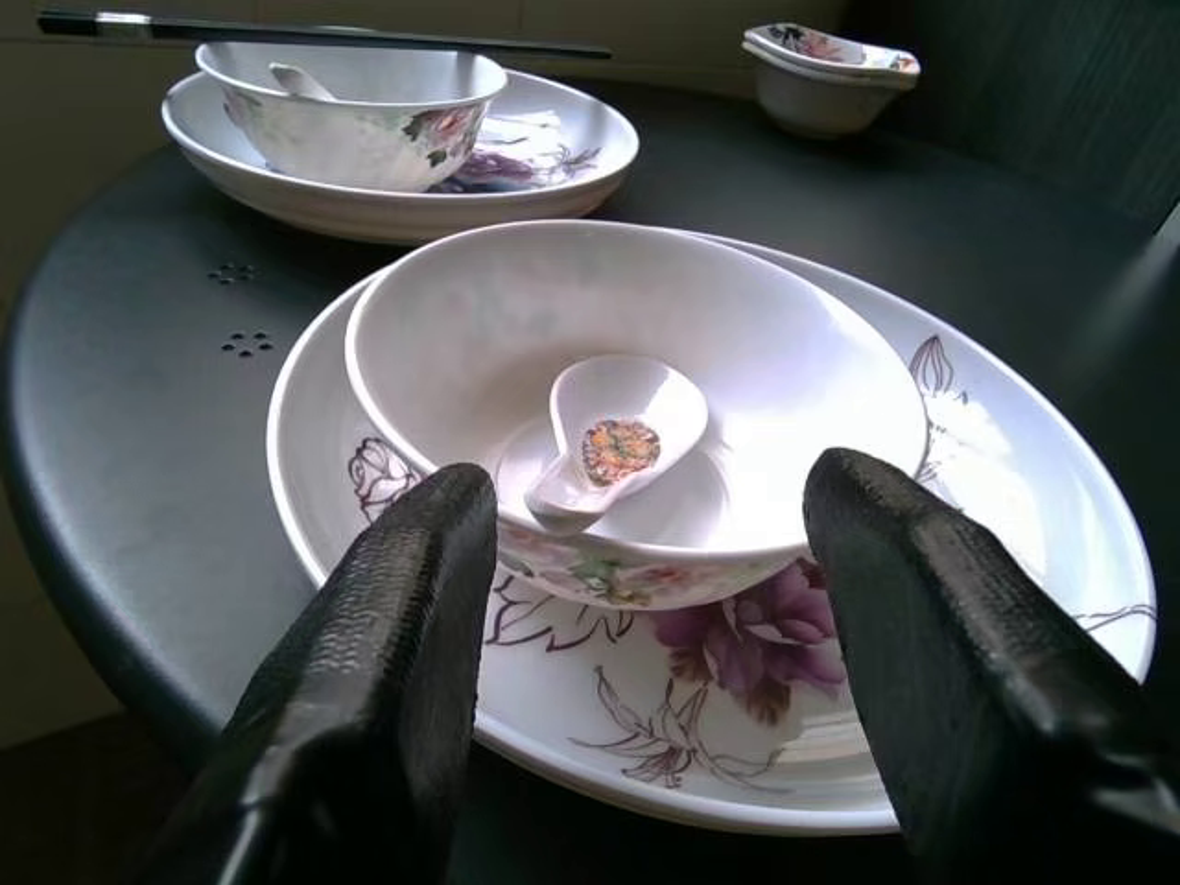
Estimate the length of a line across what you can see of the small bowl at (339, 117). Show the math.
True size ≈ 10.2 cm
Endpoints: (227, 113), (479, 123)
Apparent size = √((479 − 227)² + (123 − 113)²) = 252 px
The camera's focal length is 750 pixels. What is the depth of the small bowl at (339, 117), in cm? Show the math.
Depth = focal length × true size ÷ apparent size = 750 × 10.2 ÷ 252 = 30.4 cm
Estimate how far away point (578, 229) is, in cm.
22.0
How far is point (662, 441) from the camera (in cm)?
20.7
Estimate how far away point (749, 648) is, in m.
0.169
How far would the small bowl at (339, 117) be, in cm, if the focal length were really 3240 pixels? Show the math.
Depth = focal length × true size ÷ apparent size = 3240 × 10.2 ÷ 252 = 131.1 cm
